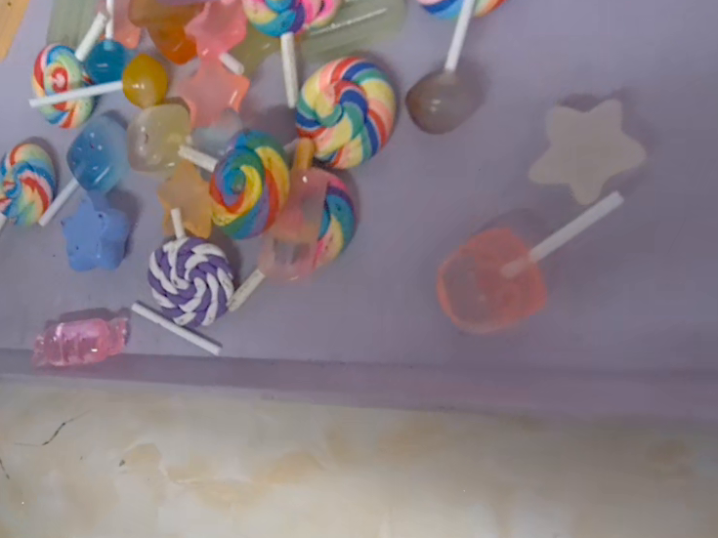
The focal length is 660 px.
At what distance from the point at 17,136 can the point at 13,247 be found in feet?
0.13

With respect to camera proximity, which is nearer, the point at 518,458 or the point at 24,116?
the point at 518,458

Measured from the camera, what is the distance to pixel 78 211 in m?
0.20

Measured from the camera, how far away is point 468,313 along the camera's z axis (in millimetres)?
177

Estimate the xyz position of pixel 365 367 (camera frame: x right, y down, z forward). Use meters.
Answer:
(0.000, 0.025, 0.183)

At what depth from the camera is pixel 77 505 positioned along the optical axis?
20.1 cm

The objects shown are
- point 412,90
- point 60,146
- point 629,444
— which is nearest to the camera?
point 629,444

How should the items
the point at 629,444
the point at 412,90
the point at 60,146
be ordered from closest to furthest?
the point at 629,444, the point at 412,90, the point at 60,146

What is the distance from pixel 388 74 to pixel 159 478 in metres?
0.13

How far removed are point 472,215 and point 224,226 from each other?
66mm

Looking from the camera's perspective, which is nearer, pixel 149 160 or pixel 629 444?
pixel 629 444

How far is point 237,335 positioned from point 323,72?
2.87 inches

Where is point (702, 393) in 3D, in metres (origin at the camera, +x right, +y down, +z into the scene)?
(0.071, 0.027, 0.164)

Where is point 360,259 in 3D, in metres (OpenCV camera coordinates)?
(-0.001, -0.002, 0.188)

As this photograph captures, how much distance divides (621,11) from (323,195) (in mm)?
78

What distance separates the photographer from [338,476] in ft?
0.60

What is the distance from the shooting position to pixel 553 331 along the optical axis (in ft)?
0.57

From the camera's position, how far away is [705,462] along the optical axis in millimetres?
163

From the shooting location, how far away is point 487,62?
0.614 feet

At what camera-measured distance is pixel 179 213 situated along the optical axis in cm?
20.2

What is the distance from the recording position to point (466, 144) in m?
0.18

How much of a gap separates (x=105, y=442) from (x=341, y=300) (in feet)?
0.30

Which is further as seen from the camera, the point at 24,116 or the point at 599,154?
the point at 24,116
